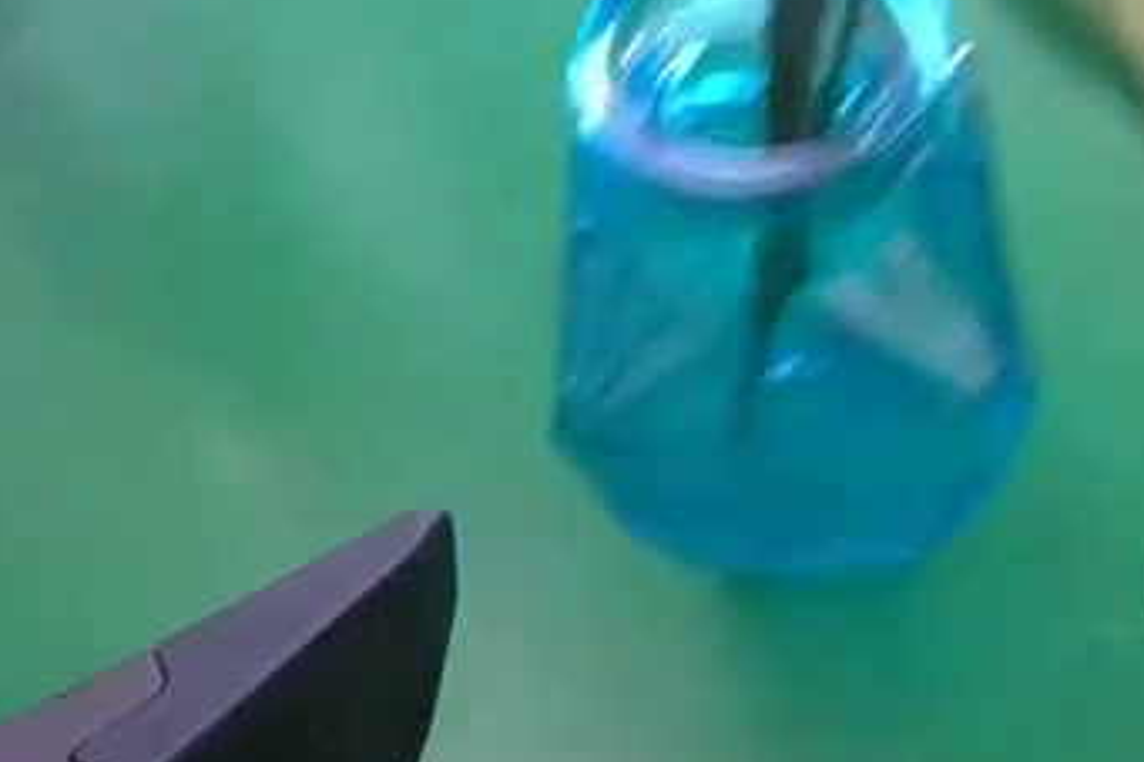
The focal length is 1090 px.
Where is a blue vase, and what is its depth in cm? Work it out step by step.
Location: (793, 360)
Edges: (568, 236), (1001, 253)
Size in pixels = √((1001 - 568)² + (253 - 236)²) = 433 px
Physical size ≈ 6.1 cm
Depth = focal length × physical size / size in pixels = 1090 × 6.1 / 433 = 15.4 cm
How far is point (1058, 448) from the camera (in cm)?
24.1
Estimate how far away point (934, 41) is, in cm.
12.9
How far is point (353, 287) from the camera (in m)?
0.284
